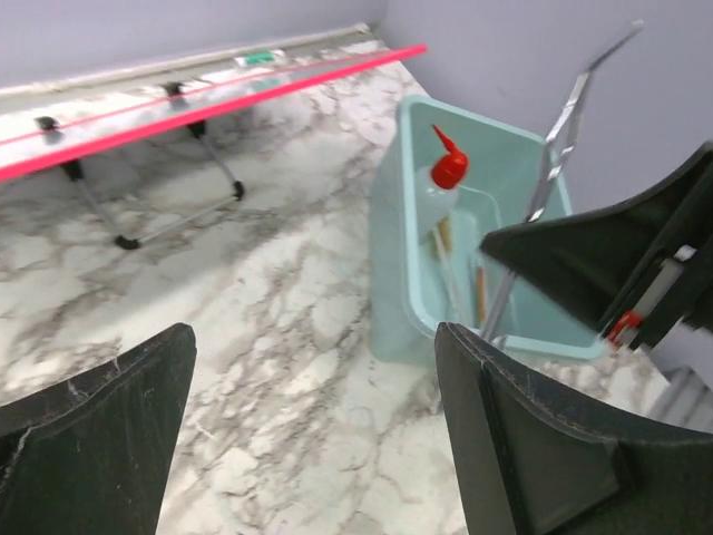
measured depth of the surface at (296,266) = 21.8 inches
distance from the surface at (225,507) to the surface at (350,236) = 13.0 inches
distance the surface at (99,283) to the surface at (499,75) = 24.7 inches
3D distance between the surface at (296,266) and the surface at (402,106) = 8.3 inches
range to the surface at (499,75) = 29.2 inches
